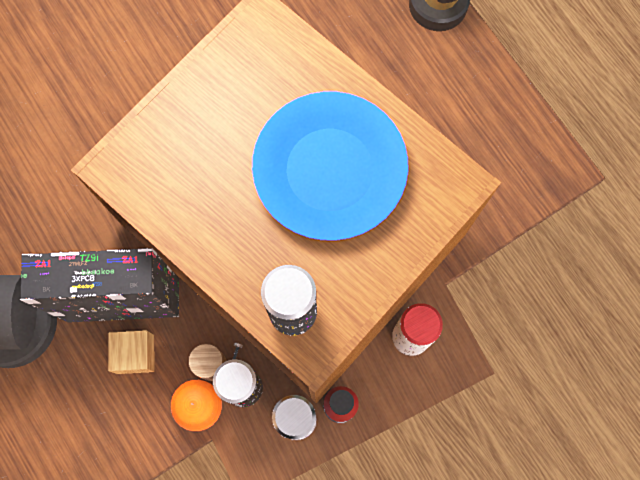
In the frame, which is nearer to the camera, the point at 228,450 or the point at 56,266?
the point at 56,266

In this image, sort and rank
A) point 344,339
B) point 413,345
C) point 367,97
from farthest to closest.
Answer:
point 413,345 → point 367,97 → point 344,339

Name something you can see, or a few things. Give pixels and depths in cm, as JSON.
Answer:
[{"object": "can", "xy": [294, 417], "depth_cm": 104.2}, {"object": "box", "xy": [100, 285], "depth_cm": 101.7}]

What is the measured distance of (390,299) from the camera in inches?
37.48

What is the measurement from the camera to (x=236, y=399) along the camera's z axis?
1047mm

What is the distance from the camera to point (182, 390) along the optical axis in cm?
112.9

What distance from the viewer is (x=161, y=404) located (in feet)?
3.865

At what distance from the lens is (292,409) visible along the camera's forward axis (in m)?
1.044

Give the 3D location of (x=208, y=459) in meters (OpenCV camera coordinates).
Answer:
(-0.260, 0.512, 2.001)

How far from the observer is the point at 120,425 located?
117.2cm

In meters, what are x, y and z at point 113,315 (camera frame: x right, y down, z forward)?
(-0.280, 0.102, 1.163)

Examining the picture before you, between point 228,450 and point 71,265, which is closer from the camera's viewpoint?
point 71,265

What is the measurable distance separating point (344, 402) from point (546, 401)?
1121mm

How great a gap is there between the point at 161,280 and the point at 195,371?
0.137 m

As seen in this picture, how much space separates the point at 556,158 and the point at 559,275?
898 mm

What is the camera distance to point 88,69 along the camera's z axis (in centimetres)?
129.3

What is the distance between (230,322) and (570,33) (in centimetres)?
146.6

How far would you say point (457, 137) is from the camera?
1.266 meters
